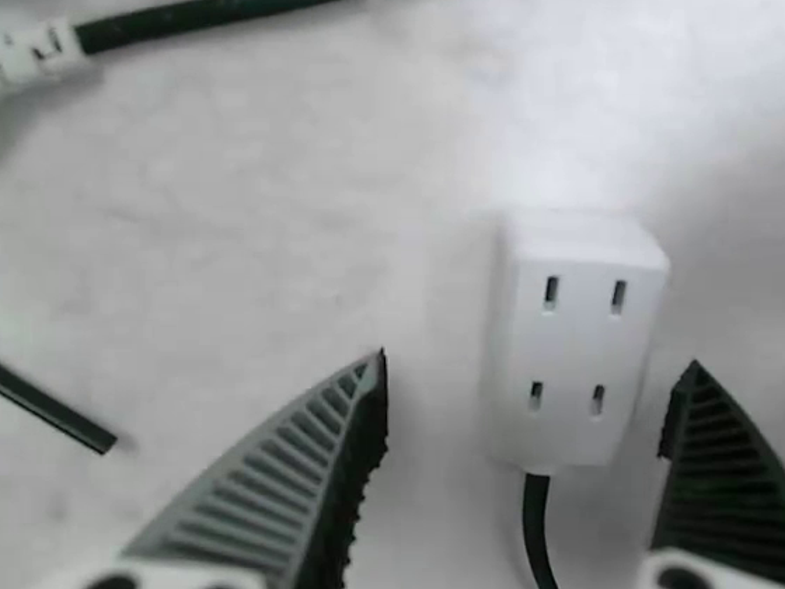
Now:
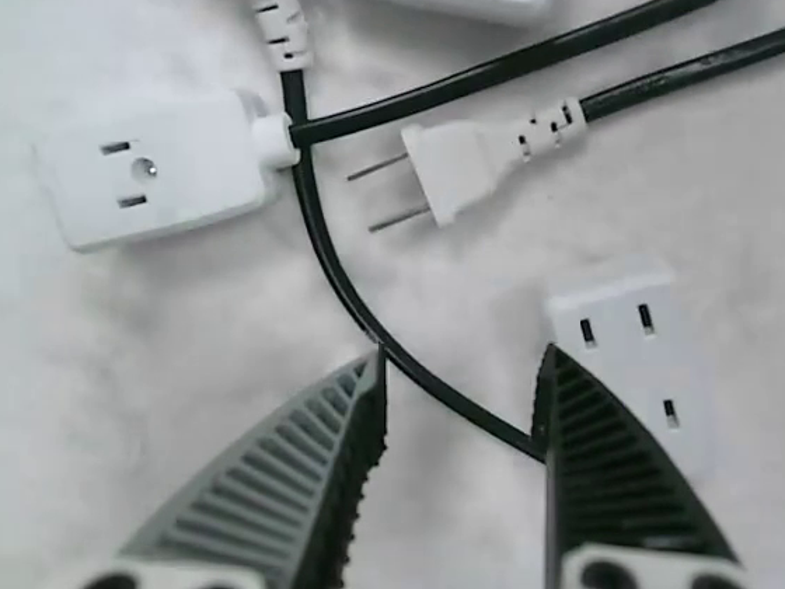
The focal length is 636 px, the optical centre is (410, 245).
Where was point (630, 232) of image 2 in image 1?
[161, 187]
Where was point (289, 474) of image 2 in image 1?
on the gripper
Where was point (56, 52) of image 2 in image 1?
out of view
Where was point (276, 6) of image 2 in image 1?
out of view
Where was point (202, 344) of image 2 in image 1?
out of view
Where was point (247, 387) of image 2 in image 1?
out of view
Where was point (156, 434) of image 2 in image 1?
out of view
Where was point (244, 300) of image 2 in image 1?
out of view
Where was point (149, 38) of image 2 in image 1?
out of view
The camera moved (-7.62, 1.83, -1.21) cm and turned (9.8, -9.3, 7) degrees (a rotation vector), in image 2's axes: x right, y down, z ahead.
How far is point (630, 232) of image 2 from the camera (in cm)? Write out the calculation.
In image 1: (161, 187)
Lens distortion: small
Without the rotation = (161, 187) rotated by (-9.8, 9.3, -7) degrees = (275, 319)
Shift in x = 275 − 630 = -355 px
Pixels from centre = 275 − 410 = -135 px
Depth = (focal length × move right − pixels from centre × move ahead) ÷ shift = (636 × (-7.62) − (-135) × (-1.21)) ÷ (-355) = (-4846.32 − 163.35) ÷ (-355) = -5009.67 ÷ (-355) = 14.1 cm
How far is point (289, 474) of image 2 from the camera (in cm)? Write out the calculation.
In image 1: it moves with the camera, so can't triangulate
Depth ≈ 9.6 cm
